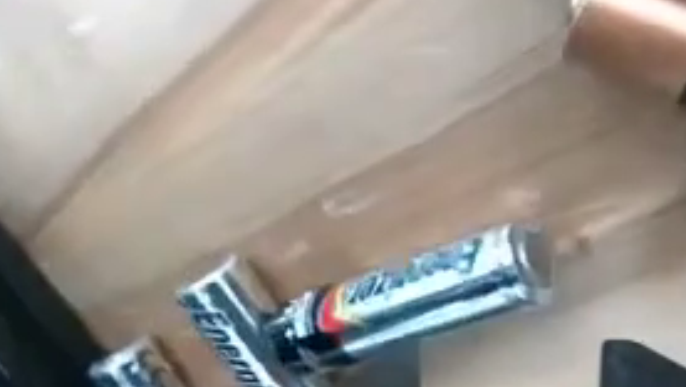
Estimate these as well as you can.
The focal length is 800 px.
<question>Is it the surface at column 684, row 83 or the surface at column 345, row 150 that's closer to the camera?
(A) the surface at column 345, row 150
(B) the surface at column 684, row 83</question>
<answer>(B) the surface at column 684, row 83</answer>
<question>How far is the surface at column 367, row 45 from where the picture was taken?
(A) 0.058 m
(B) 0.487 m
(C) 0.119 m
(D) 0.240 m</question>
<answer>(C) 0.119 m</answer>
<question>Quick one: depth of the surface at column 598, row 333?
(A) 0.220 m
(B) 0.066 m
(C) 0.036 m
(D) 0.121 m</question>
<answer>(D) 0.121 m</answer>
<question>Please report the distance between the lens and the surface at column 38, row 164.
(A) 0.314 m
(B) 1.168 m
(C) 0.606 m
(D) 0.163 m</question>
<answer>(D) 0.163 m</answer>
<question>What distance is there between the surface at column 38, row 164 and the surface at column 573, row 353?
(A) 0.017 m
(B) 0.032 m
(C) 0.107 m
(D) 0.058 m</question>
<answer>(C) 0.107 m</answer>
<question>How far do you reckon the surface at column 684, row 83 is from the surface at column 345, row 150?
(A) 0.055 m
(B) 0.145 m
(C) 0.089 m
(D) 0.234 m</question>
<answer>(A) 0.055 m</answer>
